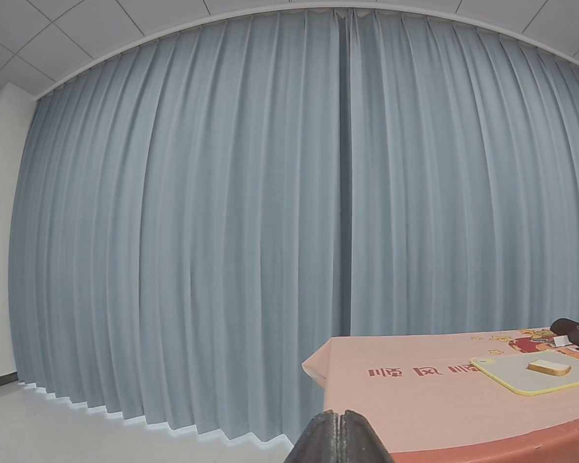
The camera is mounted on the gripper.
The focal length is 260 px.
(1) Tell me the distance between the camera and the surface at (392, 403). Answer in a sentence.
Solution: From the viewpoint of this photo, the surface at (392, 403) is 29 cm away.
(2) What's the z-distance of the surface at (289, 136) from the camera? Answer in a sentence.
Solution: Seen from the camera, the surface at (289, 136) lies at a depth of 142 cm.
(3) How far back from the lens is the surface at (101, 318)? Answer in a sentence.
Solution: The depth at the surface at (101, 318) is 144 cm.
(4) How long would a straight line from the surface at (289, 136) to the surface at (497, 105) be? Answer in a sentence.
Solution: The surface at (289, 136) and the surface at (497, 105) are 135 cm apart.
